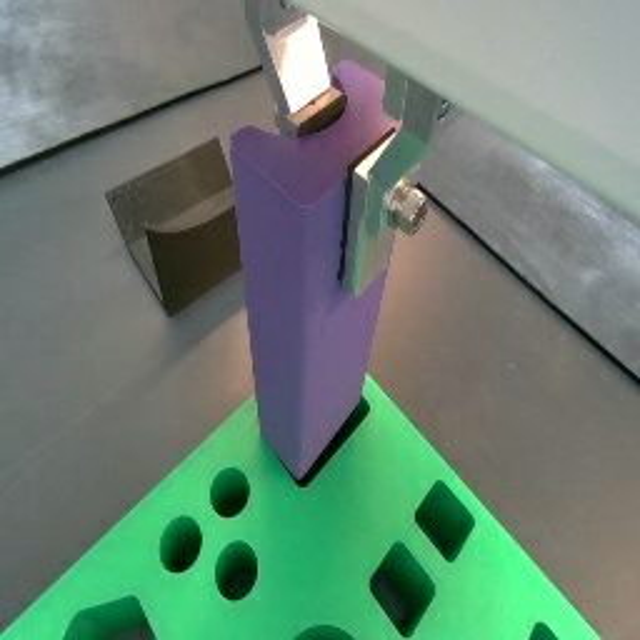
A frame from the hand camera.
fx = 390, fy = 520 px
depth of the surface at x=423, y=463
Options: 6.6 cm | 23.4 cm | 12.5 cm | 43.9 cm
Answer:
23.4 cm
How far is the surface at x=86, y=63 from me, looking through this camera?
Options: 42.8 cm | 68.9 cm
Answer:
42.8 cm
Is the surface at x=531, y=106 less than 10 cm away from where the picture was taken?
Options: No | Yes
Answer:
Yes
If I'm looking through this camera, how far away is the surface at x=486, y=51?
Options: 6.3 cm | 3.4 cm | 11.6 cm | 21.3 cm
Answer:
6.3 cm
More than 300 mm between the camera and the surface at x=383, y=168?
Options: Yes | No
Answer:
No
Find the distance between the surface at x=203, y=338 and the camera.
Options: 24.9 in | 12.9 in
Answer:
12.9 in
